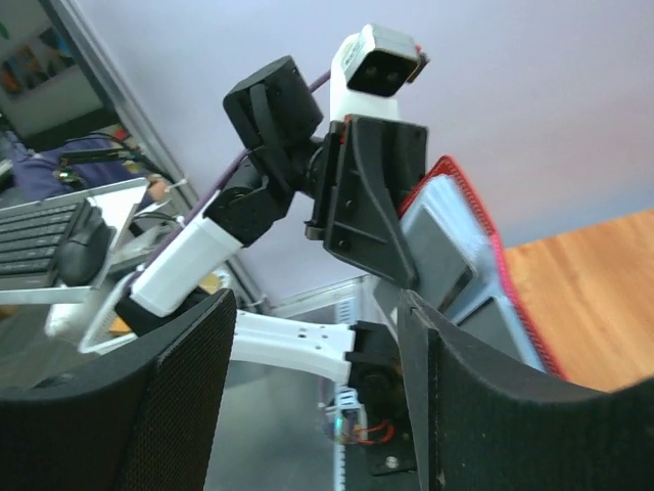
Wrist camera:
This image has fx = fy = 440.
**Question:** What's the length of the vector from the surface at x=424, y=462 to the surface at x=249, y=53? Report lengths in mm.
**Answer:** My estimate is 657 millimetres.

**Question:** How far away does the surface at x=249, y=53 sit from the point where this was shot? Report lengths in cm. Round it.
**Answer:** 65 centimetres.

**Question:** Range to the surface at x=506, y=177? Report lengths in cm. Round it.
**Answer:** The depth is 76 centimetres.

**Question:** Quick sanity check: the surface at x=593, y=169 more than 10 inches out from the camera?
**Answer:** yes

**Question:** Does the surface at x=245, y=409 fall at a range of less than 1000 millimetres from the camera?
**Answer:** yes

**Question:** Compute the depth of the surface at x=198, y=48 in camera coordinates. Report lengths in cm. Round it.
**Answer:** It's 65 centimetres away.

